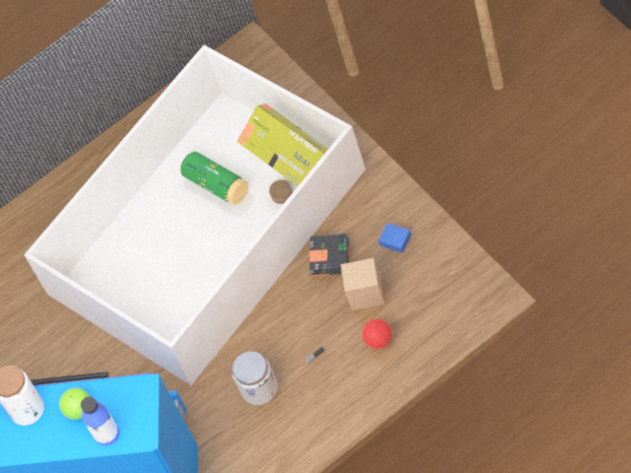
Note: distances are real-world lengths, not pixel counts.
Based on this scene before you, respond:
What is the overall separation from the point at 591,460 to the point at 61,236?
1.35 metres

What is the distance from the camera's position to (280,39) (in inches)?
236.29

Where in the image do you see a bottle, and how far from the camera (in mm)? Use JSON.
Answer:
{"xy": [99, 422], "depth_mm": 4195}

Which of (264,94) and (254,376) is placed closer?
(254,376)

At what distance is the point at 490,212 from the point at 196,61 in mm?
1056

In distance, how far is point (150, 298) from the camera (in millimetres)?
4796

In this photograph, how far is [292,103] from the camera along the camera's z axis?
4.80m

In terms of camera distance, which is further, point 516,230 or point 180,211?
point 516,230

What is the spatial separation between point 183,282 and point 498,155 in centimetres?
119.7

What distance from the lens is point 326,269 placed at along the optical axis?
15.507ft

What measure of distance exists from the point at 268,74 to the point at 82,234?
55.7 cm

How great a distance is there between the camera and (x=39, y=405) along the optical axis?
4311mm

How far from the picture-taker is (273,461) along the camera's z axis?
4.56 metres

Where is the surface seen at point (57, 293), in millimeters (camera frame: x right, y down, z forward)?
(-536, 118, 4783)

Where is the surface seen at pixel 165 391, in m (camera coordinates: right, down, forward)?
(-0.285, 0.295, 4.366)

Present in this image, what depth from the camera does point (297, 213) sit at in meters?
4.70

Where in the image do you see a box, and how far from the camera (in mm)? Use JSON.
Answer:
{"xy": [281, 144], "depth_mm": 4728}

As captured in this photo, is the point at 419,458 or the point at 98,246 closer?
the point at 98,246

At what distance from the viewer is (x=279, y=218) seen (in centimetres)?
464.7
